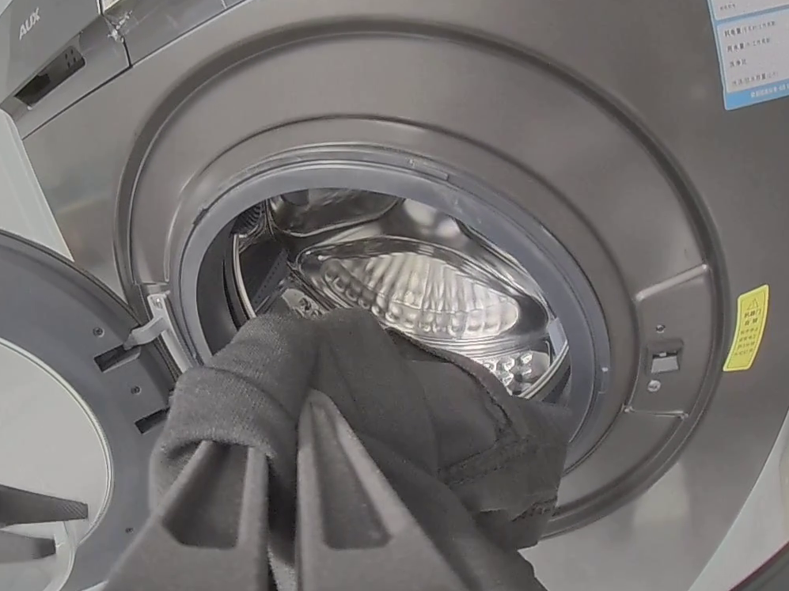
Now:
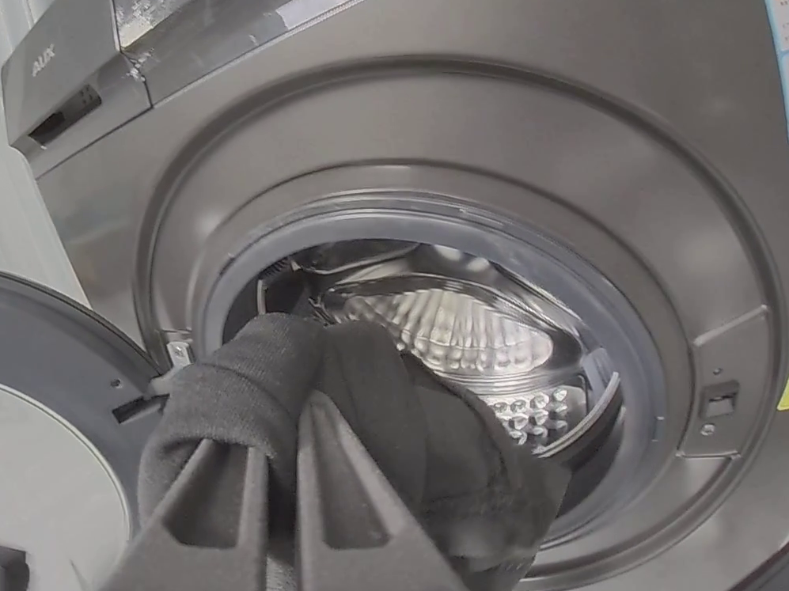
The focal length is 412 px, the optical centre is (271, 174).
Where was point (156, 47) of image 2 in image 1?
[134, 10]
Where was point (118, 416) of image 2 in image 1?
[100, 364]
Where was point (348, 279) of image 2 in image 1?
[324, 242]
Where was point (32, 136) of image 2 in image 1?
[18, 97]
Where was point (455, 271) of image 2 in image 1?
[426, 235]
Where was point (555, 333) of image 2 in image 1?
[522, 299]
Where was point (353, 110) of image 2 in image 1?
[313, 69]
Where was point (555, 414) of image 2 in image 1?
[520, 376]
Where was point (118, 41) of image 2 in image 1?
[99, 4]
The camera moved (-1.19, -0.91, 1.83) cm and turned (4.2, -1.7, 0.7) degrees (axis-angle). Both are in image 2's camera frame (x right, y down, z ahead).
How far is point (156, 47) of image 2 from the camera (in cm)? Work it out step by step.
Same point in image 1: (134, 10)
Lens distortion: too large to triangulate
Depth ~ 23.3 cm
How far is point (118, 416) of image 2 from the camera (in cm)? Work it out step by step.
Same point in image 1: (100, 364)
Lens distortion: too large to triangulate
Depth ~ 30.1 cm
